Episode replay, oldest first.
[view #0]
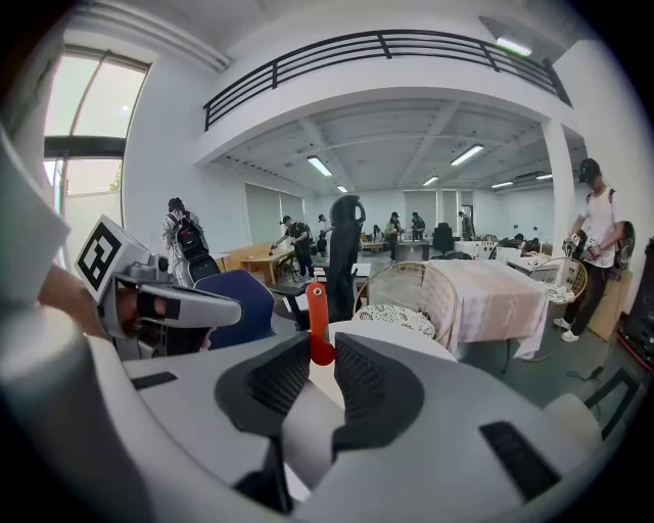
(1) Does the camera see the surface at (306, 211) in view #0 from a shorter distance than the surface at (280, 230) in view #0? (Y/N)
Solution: N
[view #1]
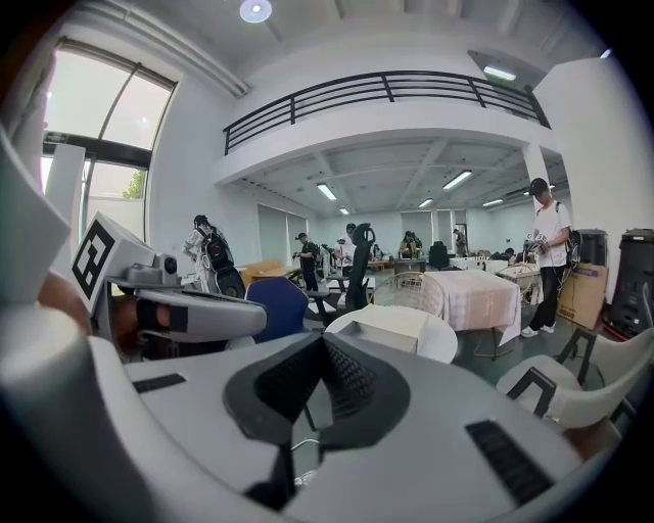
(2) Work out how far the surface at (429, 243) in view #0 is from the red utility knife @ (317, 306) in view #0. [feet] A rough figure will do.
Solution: 14 feet
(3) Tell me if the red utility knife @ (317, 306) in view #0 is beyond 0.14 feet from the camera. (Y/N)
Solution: Y
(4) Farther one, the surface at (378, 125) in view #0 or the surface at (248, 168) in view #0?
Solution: The surface at (248, 168) in view #0
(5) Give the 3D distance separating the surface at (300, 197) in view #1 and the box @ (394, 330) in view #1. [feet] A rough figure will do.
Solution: 16 feet
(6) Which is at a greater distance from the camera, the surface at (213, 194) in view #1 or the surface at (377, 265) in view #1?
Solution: The surface at (377, 265) in view #1
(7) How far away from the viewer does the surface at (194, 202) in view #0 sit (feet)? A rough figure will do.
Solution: 7 feet
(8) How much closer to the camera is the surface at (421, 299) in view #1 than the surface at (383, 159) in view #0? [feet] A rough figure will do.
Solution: 6 feet
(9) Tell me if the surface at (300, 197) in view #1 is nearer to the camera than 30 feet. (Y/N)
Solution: Y
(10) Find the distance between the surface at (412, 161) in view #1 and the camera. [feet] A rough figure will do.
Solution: 9 feet
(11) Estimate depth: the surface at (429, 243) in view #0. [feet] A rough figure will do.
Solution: 11 feet
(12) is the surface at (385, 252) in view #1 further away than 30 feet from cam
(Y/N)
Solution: N
